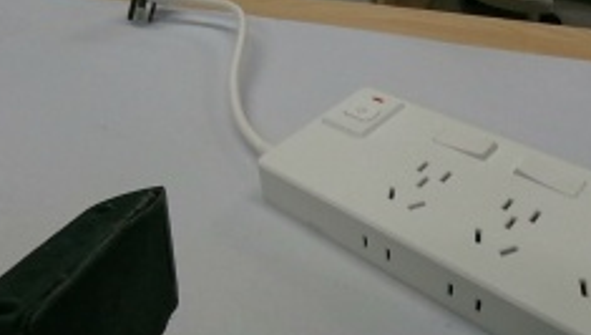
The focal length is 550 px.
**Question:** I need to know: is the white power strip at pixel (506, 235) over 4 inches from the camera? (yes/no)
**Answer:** yes

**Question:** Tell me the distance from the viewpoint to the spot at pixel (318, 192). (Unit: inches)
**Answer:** 9.7 inches

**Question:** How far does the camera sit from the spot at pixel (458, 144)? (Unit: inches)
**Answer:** 10.0 inches

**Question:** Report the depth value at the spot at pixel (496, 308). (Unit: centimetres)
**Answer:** 19.1 centimetres

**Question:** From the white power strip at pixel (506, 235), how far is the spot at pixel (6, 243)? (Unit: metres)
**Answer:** 0.237 metres

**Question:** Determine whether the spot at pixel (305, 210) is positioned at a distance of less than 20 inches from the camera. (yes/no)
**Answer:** yes

